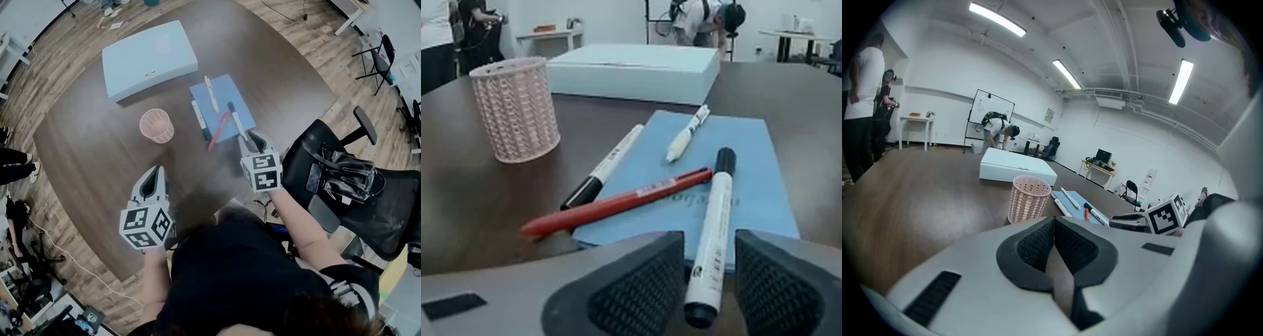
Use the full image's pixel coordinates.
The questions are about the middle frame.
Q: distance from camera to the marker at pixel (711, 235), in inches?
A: 4.9 inches
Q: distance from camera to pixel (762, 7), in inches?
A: 97.3 inches
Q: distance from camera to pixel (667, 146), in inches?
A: 9.5 inches
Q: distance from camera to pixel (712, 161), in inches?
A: 8.3 inches
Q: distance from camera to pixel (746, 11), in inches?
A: 100.7 inches
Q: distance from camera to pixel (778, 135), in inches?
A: 9.5 inches
